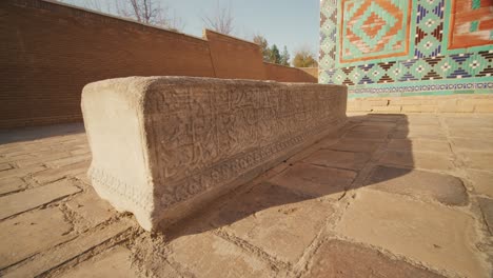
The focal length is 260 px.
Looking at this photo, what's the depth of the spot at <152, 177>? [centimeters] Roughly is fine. Approx. 88 centimeters
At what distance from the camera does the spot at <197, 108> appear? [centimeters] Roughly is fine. Approx. 100 centimeters
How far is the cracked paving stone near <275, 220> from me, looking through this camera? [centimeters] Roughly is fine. Approx. 93 centimeters
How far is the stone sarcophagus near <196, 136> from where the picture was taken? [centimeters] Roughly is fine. Approx. 101 centimeters
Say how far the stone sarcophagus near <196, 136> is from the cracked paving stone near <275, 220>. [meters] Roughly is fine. Approx. 0.44 meters
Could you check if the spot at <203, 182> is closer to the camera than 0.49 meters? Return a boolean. False
